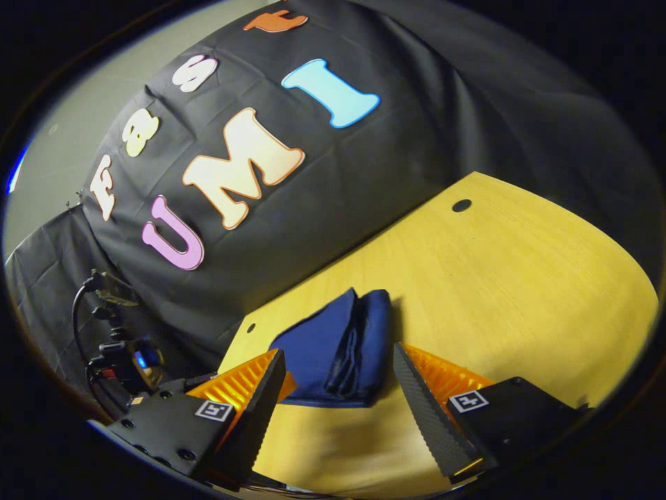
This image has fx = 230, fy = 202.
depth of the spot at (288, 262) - 72.6 centimetres
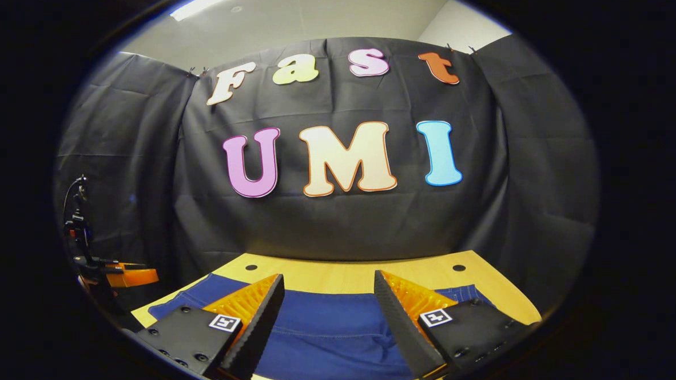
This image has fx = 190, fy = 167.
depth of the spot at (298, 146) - 74.3 centimetres
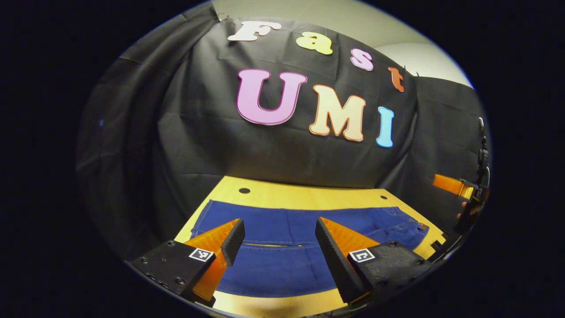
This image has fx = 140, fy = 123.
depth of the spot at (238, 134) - 64.8 centimetres
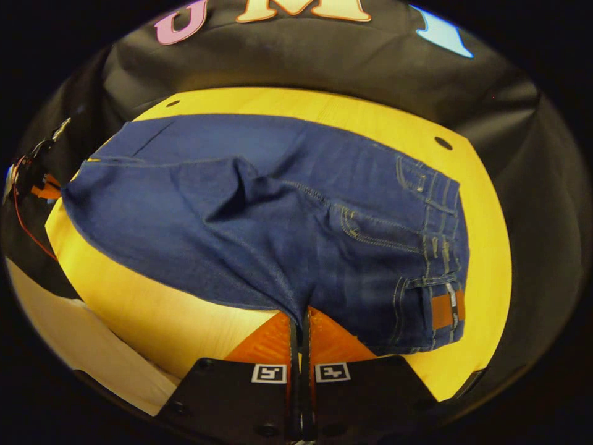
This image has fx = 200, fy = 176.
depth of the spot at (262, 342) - 9.3 centimetres
